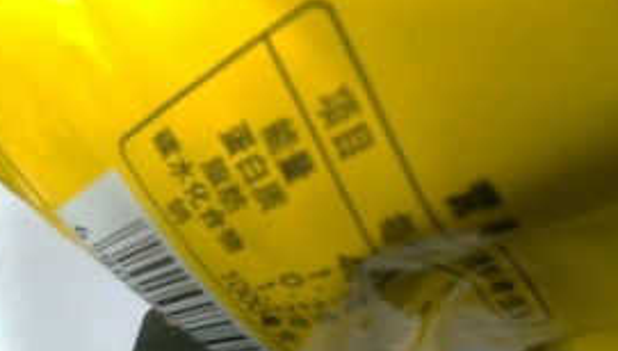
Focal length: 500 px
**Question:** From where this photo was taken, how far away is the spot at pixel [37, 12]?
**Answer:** I'd estimate 4.3 centimetres.

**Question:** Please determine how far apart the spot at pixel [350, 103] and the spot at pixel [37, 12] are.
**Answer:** Roughly 2.7 centimetres.

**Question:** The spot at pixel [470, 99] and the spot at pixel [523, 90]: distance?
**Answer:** Somewhere around 0.4 centimetres.

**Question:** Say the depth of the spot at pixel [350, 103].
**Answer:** The depth is 4.1 centimetres.

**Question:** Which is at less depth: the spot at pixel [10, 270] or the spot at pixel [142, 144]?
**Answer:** The spot at pixel [142, 144], by the look of it.

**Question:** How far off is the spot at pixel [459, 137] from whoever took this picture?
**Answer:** That's 4.1 centimetres.

